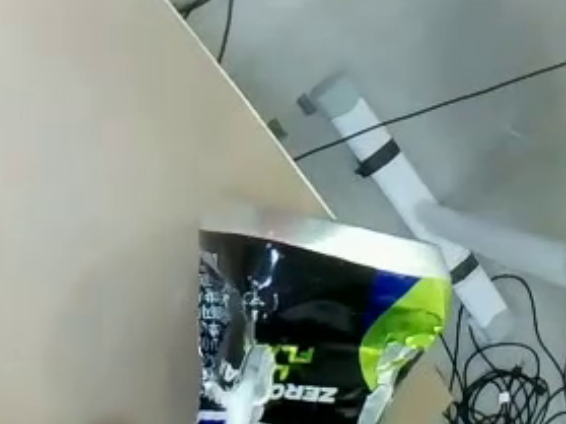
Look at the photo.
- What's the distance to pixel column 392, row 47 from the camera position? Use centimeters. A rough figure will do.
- Approximately 114 cm.
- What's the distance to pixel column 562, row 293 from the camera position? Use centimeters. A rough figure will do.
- Approximately 124 cm.
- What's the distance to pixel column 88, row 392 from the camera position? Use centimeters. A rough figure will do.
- Approximately 17 cm.
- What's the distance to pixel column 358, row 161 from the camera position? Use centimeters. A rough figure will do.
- Approximately 112 cm.
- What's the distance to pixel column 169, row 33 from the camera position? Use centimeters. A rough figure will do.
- Approximately 16 cm.
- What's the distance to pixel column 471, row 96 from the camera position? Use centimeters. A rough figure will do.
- Approximately 118 cm.
